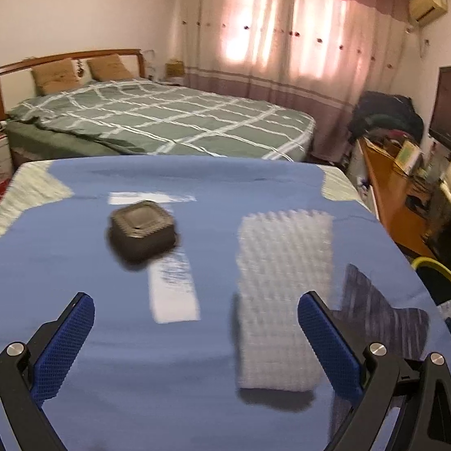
The worktop near [113, 367] stays put while the dark square container near [143, 235] is moved to it. Is that move closer to the camera or farther from the camera?
Options: closer | farther
-> closer
Considering only the vertical axis of the image, is the worktop near [113, 367] down or up from the dark square container near [143, 235]?
Options: down | up
-> down
Is the dark square container near [143, 235] too wide to fit in a gripper that opens to 4 centimetres?
Options: No | Yes
-> Yes
